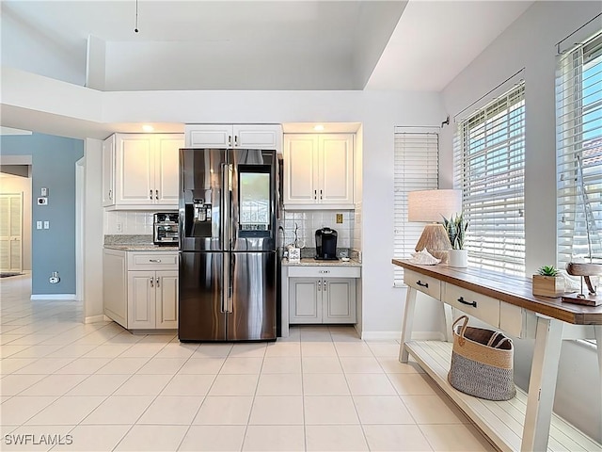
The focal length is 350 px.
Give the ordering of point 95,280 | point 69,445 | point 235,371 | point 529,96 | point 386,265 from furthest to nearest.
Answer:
point 95,280 > point 386,265 > point 235,371 > point 529,96 > point 69,445

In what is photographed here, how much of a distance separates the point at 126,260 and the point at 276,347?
1.80m

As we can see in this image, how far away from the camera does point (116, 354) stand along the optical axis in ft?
9.96

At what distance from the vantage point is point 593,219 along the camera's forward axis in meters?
1.66

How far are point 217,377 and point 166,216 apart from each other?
84.8 inches

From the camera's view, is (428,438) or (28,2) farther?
(28,2)

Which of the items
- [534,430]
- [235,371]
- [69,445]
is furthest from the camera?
[235,371]

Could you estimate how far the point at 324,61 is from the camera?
13.7 feet

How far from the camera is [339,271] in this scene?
3.49 m

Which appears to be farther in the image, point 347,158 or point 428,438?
point 347,158

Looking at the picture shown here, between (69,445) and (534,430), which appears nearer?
(534,430)

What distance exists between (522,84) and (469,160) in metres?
0.83

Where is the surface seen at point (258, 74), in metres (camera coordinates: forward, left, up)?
(4.23, 0.52, 1.84)

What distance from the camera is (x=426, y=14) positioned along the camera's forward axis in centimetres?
219

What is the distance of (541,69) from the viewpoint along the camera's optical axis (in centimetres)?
201

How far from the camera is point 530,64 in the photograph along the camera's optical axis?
6.97 ft

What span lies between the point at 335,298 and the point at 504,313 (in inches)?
91.5

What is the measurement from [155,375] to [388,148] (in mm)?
2853

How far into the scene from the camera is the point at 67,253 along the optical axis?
17.4 feet

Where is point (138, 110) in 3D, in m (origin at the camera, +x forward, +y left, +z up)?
(3.45, 1.62, 1.15)

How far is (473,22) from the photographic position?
7.52ft

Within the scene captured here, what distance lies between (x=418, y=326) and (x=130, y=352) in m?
2.73

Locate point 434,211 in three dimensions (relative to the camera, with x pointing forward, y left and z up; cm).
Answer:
(281, -108, 12)
